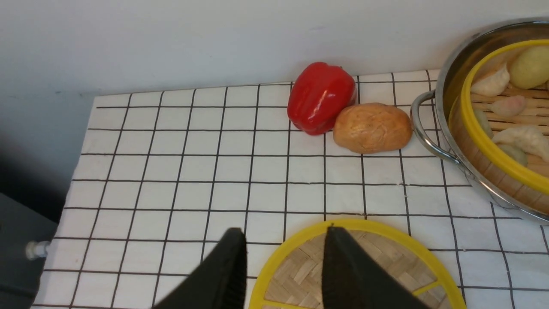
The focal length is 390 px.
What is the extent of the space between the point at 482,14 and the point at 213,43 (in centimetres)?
33.7

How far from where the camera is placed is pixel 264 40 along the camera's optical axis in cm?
50.7

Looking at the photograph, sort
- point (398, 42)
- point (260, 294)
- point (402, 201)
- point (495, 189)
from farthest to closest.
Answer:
point (398, 42)
point (402, 201)
point (260, 294)
point (495, 189)

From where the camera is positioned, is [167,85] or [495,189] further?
[167,85]

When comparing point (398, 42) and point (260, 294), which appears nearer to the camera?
point (260, 294)

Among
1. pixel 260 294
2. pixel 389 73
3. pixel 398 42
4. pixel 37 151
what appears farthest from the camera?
pixel 37 151

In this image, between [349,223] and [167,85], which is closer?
[349,223]

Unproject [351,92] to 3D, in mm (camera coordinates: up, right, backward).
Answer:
(83, 93, -480)

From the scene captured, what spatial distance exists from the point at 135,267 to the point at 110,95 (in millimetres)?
274

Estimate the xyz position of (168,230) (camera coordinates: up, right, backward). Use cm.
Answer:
(-8.7, -13.2, -47.6)

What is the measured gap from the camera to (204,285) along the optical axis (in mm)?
82

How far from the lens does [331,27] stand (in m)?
0.491

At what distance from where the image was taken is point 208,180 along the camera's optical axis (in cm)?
50.4

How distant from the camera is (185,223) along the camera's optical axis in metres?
0.478

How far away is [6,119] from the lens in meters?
0.660

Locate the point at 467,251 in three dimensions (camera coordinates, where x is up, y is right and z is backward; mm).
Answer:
(-101, 210, -428)

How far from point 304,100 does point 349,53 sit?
107mm

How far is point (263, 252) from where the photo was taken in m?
0.451

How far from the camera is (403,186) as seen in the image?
47.3 centimetres

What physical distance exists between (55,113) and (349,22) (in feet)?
1.609

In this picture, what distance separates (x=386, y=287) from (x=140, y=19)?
1.583 ft

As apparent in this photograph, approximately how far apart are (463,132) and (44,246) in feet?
2.219

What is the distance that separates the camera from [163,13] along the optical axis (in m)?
0.471
